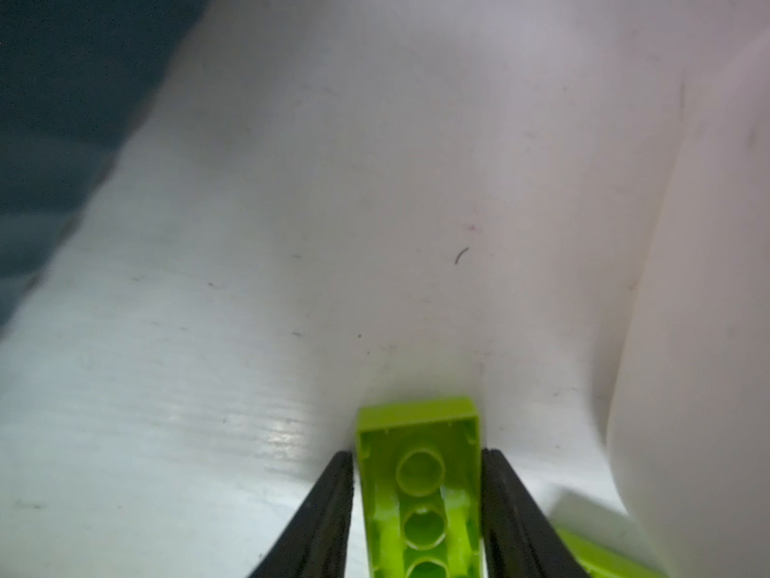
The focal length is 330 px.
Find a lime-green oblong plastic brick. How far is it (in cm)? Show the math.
Location: (417, 442)
Opposite edges: (361, 488), (479, 487)
Apparent size = √((479 − 361)² + (488 − 487)²) = 118 px
Real size ≈ 3.1 cm
Distance from the camera = focal length × real size / apparent size = 330 × 3.1 / 118 = 8.7 cm
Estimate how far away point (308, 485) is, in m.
0.097
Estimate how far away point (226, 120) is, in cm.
7.7
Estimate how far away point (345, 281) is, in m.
0.087
